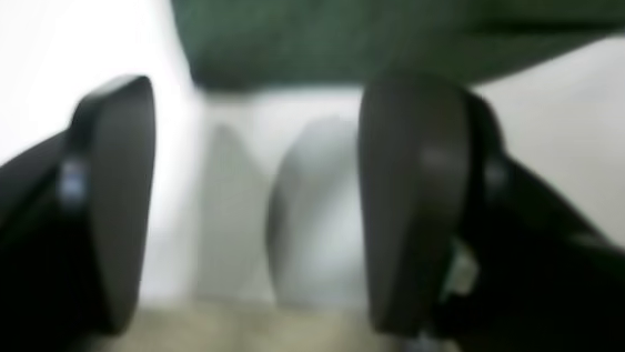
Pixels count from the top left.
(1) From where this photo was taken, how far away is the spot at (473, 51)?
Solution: Close to 14.7 cm.
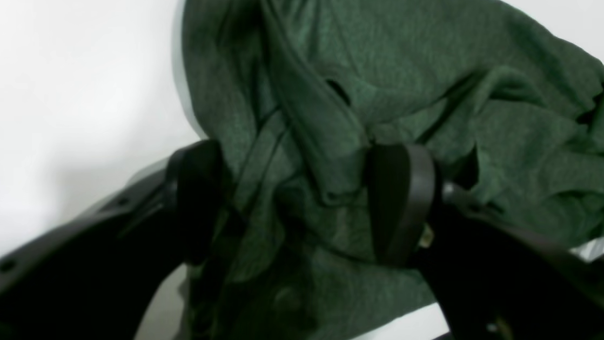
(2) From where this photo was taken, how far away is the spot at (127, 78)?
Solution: Close to 10.5 cm.
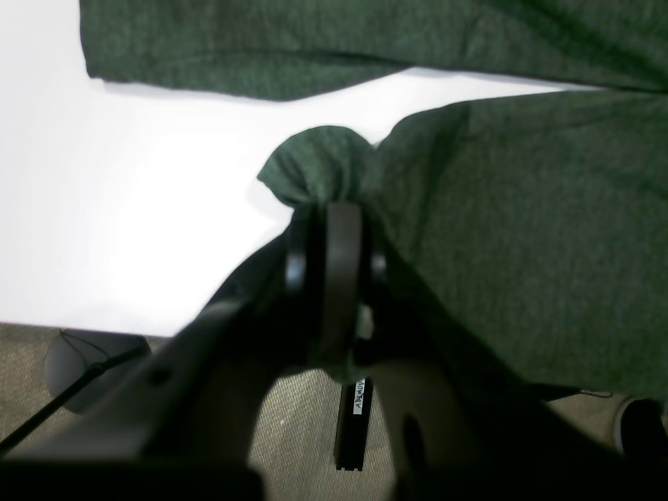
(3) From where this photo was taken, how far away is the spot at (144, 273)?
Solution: Close to 13.2 cm.
